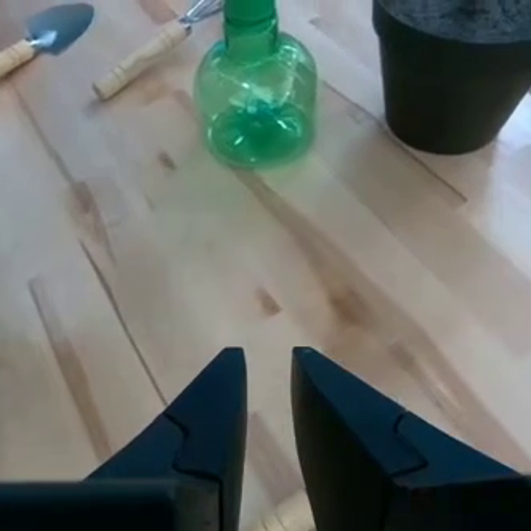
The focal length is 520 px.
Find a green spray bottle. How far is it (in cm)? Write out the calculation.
Pixel: (257, 69)
Opposite edges: (194, 84), (316, 84)
Span in the image = 316 - 194 = 122 px
Real span ≈ 8.3 cm
Depth = focal length × real span / span in the image = 520 × 8.3 / 122 = 35.4 cm
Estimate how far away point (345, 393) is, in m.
0.083
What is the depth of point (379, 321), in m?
0.301
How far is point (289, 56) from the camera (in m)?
0.334
